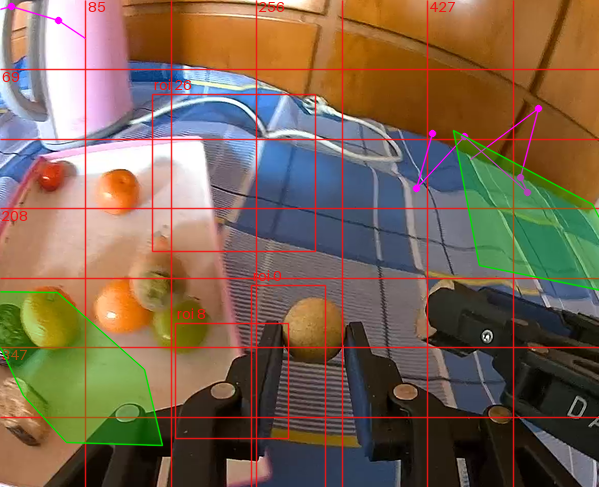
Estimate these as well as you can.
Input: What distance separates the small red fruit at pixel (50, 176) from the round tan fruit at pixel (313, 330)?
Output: ~29.6 cm
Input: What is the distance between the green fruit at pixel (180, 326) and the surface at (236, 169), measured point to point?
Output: ~20.7 cm
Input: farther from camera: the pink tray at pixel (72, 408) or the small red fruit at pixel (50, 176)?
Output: The small red fruit
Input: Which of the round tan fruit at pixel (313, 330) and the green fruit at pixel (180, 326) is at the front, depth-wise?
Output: The round tan fruit
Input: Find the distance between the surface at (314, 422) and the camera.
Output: ~15.7 cm
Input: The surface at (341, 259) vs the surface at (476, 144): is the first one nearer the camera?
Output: Yes
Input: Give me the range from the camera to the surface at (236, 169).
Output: ~32.2 cm
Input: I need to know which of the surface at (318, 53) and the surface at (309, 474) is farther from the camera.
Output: The surface at (318, 53)
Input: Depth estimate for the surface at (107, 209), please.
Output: ~22.5 cm
